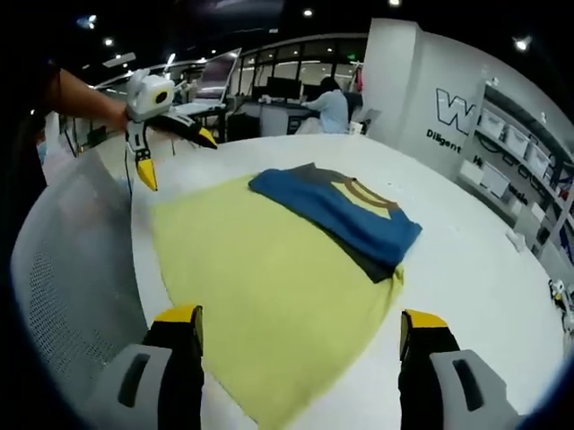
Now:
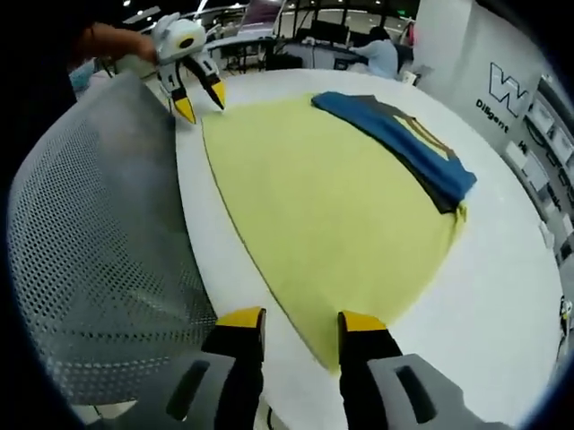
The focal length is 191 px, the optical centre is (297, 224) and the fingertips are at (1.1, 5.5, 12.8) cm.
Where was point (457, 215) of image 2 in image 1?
[394, 281]
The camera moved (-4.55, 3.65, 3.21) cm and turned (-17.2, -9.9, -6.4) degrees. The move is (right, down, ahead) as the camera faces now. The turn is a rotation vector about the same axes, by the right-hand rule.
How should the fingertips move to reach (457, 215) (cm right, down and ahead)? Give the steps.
Match in image 1: (394, 281)
Lens distortion: too large to triangulate
Depth by eye ~ 17.9 cm
Right of the camera ~ 20.5 cm
Down from the camera ~ -1.1 cm
Offset = (right, down, depth) - fingertips = (20.5, -1.1, 17.9) - (1.1, 5.5, 12.8) = (19.4, -6.6, 5.1) cm
Would closing now pinch that exact spot? no
